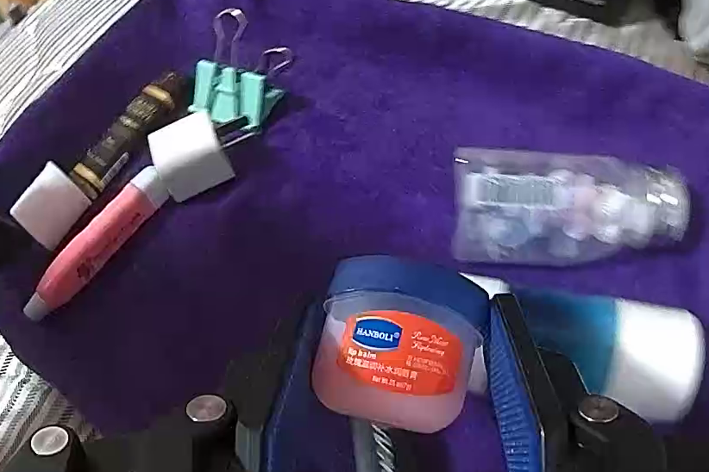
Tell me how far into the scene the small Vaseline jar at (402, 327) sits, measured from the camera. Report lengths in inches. Looks like 4.0 in.
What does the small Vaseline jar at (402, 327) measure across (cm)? 3.1 cm wide.
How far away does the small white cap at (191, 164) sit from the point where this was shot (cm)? 20.1 cm.
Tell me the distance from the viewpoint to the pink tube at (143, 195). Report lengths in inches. About 8.0 in.
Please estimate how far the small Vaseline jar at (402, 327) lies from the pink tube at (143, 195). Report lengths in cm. 15.0 cm or so.
